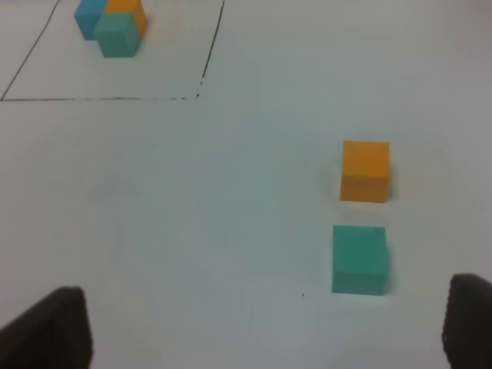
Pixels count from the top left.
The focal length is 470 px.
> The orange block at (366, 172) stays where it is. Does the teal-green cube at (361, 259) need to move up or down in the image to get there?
up
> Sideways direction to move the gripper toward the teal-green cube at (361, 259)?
right
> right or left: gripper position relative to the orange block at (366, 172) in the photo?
left
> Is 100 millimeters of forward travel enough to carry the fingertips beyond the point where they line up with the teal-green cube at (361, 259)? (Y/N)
N
